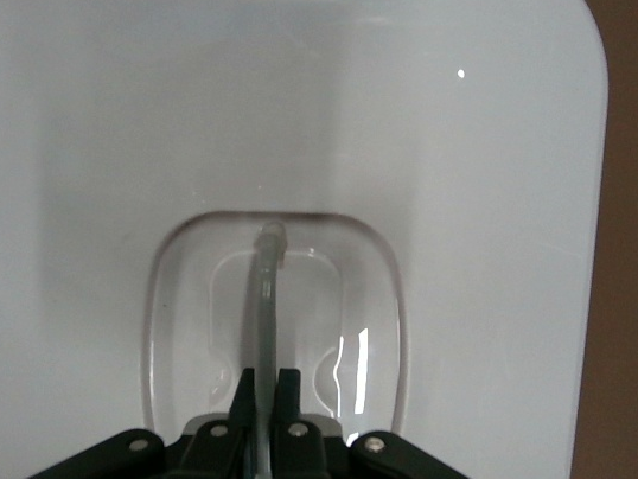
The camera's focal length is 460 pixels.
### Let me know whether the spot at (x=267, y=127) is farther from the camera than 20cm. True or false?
false

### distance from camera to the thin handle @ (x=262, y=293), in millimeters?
It's roughly 159mm from the lens.

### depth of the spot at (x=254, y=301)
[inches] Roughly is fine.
About 7in.

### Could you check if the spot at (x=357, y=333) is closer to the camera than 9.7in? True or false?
true

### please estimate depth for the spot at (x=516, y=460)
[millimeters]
Somewhere near 186mm.

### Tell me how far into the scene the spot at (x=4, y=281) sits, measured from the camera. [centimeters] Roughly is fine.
Looks like 16cm.

